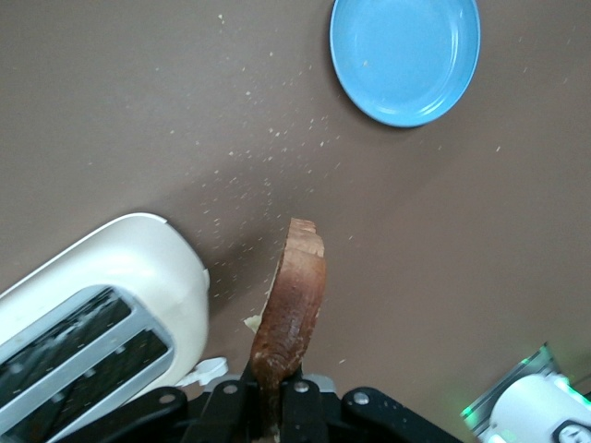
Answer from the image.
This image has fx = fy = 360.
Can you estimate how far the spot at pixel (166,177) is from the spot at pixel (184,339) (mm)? 199 mm.
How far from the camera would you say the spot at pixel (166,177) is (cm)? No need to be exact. 40 cm.
